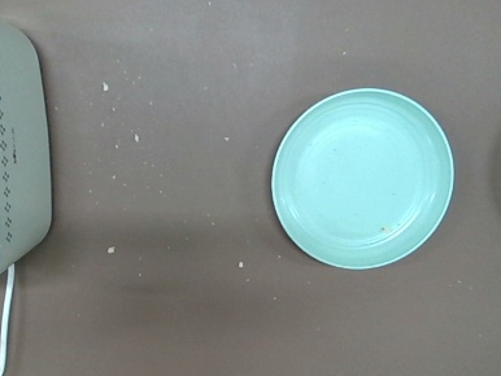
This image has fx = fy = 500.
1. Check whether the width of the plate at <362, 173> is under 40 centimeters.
Yes.
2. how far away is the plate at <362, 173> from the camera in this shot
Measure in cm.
The plate at <362, 173> sits about 56.2 centimeters away.
